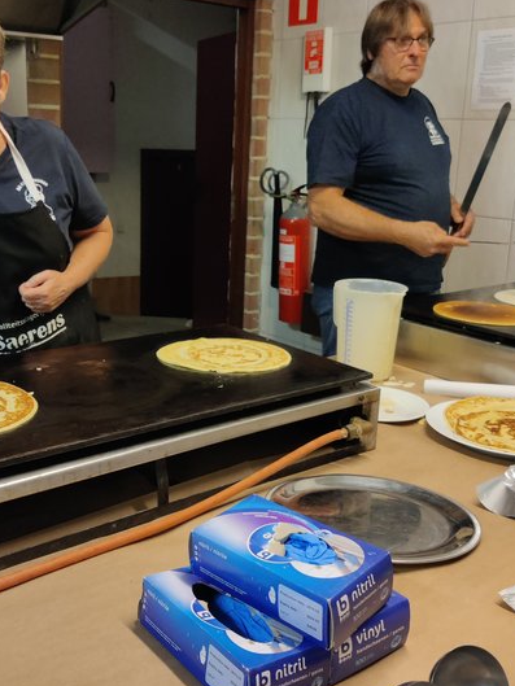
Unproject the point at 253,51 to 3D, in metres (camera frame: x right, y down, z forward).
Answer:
(-0.02, -1.47, 3.81)

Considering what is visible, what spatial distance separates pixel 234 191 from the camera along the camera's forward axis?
397 centimetres

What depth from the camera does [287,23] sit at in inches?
147

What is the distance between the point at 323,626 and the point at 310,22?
3.43m

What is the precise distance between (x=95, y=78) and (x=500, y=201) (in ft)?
10.8

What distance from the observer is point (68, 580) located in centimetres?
88

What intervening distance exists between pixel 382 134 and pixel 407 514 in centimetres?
150

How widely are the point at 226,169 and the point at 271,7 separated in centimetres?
84

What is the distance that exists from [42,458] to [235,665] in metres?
0.36

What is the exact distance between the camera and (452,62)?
3.06m

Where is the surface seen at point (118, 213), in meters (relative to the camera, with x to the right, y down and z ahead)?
(-1.04, -0.97, 5.64)

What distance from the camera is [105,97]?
5284 millimetres

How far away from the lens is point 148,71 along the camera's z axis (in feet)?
18.3

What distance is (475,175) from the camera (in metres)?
2.64

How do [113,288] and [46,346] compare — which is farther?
[113,288]

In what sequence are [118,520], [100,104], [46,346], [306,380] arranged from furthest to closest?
[100,104] > [46,346] > [306,380] > [118,520]

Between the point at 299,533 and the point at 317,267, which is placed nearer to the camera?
the point at 299,533

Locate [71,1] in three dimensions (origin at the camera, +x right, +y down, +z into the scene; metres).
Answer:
(-0.59, -1.09, 2.38)

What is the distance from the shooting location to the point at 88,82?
5.17 meters

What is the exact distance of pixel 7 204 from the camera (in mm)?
1637

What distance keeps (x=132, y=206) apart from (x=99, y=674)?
518 cm

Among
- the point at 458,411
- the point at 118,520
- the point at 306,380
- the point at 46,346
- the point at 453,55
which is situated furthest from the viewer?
the point at 453,55

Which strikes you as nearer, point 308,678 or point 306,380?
point 308,678
